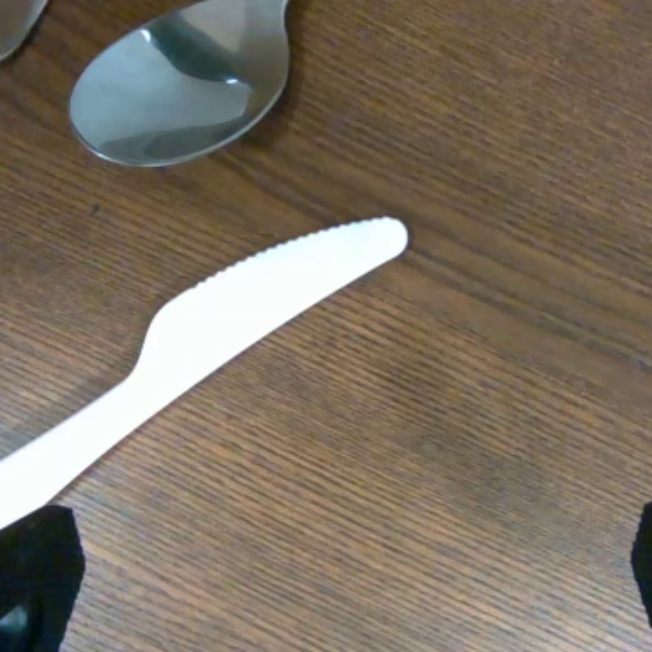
> The white plastic knife @ (241, 305), the metal spoon @ (176, 89): which is nearer to the fingertips? Use a full sentence.
The jaws are nearer to one of the white plastic knife @ (241, 305) and the metal spoon @ (176, 89), namely the white plastic knife.
